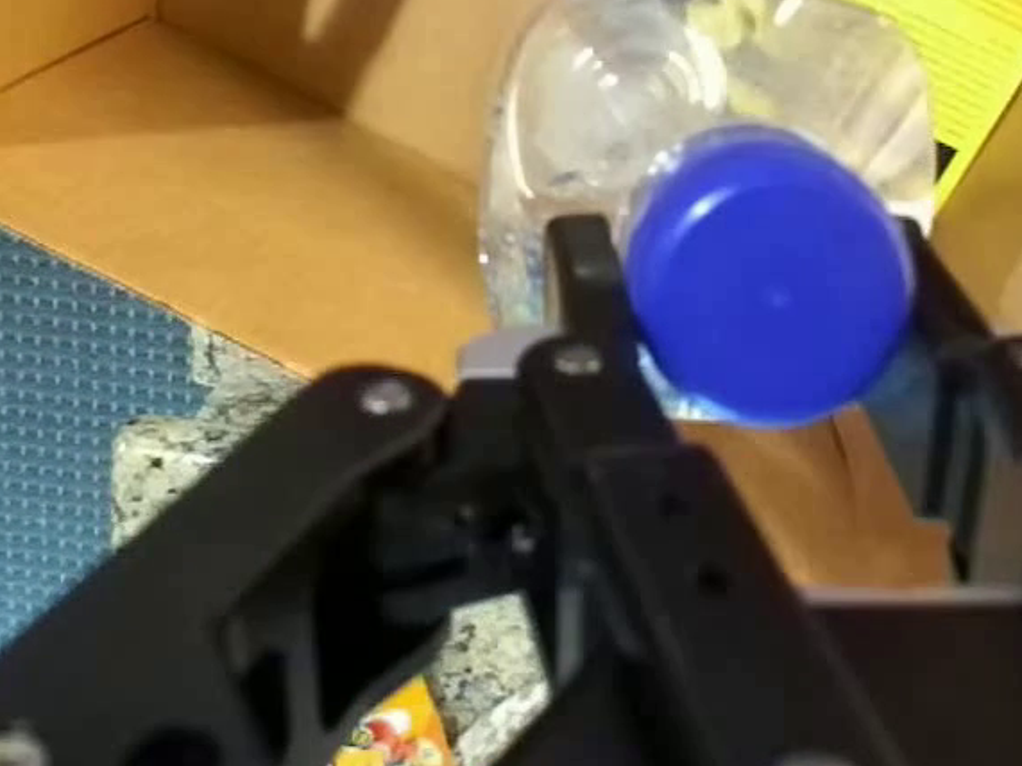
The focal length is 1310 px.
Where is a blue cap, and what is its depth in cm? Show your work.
Position in the image: (763, 251)
Opposite edges: (642, 207), (892, 350)
Size in pixels = sqrt((892 - 642)^2 + (350 - 207)^2) = 288 px
Real size: about 3.1 cm
Depth = focal length * real size / size in pixels = 1310 * 3.1 / 288 = 14.1 cm
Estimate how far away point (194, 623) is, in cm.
9.3
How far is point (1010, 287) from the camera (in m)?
0.494
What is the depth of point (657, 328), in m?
0.143
